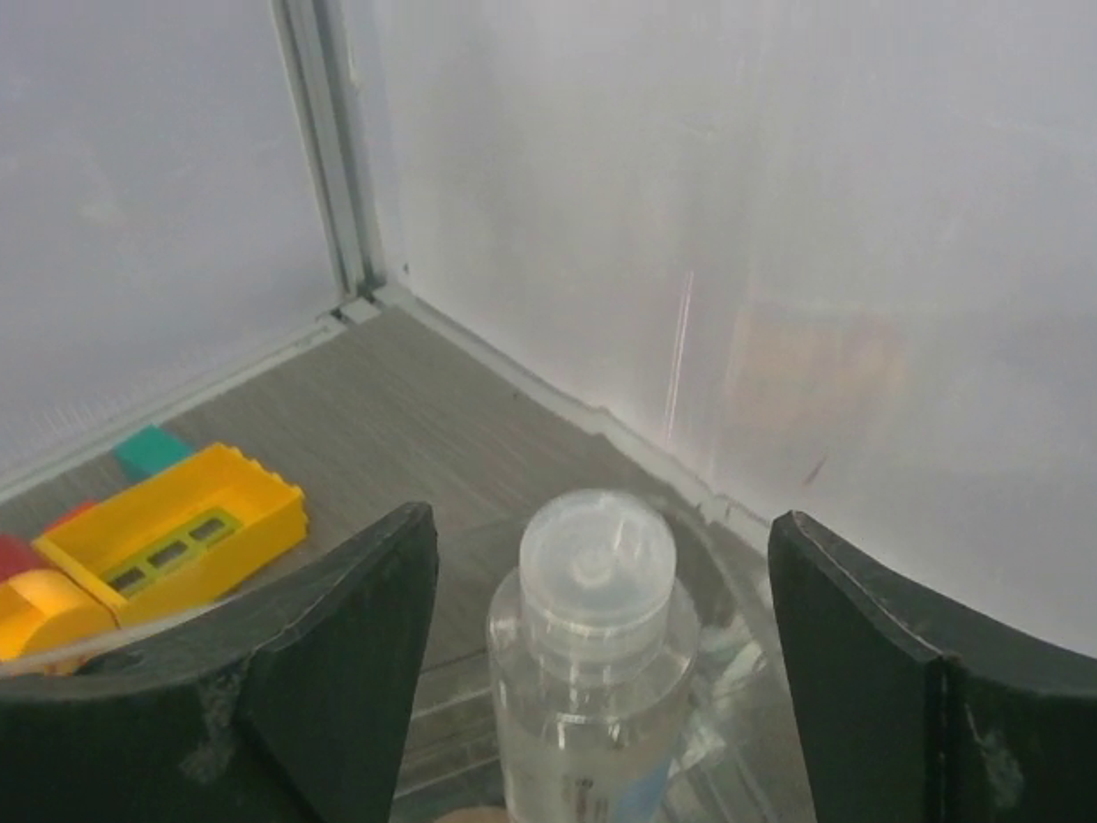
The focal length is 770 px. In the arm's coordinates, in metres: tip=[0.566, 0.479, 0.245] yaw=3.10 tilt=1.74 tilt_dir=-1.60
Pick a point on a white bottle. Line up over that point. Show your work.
White bottle: at (590, 609)
Where the gripper would land: (599, 526)
Offset right in the image ≈ -0.001 m
Offset up in the image ≈ -0.024 m
Image right, in the arm's axes = (cos(yaw), sin(yaw)) = (cos(3.10), sin(3.10)) = (-0.999, 0.042)
Image up, in the arm's axes = (-sin(yaw), cos(yaw)) = (-0.042, -0.999)
Move = offset right × image right + offset up × image up = -0.001 × (-0.999, 0.042) + (-0.024) × (-0.042, -0.999) = (0.002, 0.024) m
Goal = tip + move = (0.566, 0.479) + (0.002, 0.024) = (0.568, 0.503) m
Length of the move = √(0.002² + 0.024²) = 0.024 m
Lined up before moving (within 0.02 m)? 0.024 ≥ 0.02, so no
